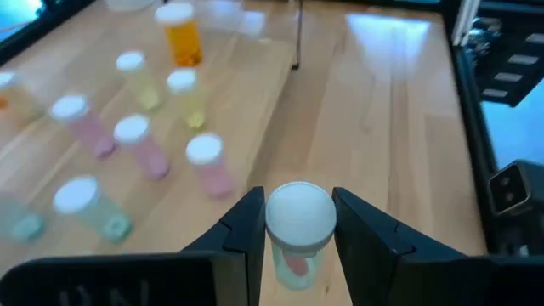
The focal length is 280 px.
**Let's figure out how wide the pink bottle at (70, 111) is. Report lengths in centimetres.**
2.7cm

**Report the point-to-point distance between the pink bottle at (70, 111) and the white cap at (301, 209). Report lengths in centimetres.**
23.5cm

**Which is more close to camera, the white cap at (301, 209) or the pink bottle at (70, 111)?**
the white cap

